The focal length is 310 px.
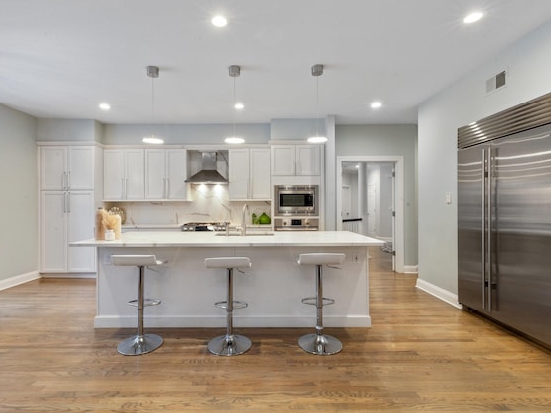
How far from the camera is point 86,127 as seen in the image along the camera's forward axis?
16.2 ft

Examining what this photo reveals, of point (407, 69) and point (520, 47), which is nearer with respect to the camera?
point (520, 47)

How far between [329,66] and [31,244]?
513cm

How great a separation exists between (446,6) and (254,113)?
2.99 metres

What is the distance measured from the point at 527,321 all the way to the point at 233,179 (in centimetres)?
407

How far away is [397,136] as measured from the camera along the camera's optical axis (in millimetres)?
5447

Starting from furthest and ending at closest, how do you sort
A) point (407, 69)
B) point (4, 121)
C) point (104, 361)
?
point (4, 121) → point (407, 69) → point (104, 361)

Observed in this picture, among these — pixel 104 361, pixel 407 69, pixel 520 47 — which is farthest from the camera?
pixel 407 69

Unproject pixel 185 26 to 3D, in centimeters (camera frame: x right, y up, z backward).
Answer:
(-73, 147, -244)

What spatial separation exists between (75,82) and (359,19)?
317 centimetres

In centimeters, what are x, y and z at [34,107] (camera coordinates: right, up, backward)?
(-357, 146, -434)

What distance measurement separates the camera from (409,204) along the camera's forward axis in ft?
17.8

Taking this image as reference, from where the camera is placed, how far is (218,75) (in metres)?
3.37

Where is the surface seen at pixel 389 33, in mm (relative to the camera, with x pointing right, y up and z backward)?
(953, 1465, -2621)

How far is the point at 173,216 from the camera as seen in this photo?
549cm

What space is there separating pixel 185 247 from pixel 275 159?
2611 mm

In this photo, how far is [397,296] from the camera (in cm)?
411

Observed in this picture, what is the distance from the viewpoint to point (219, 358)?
2.40 meters

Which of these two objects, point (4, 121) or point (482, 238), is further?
point (4, 121)

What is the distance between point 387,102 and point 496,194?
6.55ft

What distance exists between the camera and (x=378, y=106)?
4.53 metres

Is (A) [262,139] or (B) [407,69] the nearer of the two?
(B) [407,69]

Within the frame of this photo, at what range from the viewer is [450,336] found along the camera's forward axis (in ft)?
9.48
